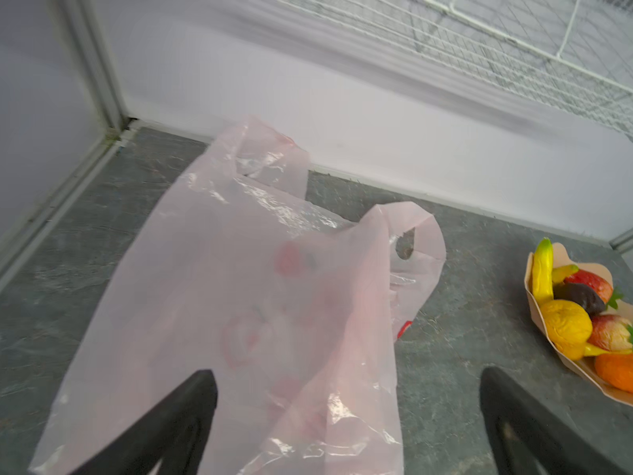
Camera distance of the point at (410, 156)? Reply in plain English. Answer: 52.2 centimetres from the camera.
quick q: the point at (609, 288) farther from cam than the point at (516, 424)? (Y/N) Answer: Y
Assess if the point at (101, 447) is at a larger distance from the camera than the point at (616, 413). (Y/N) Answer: N
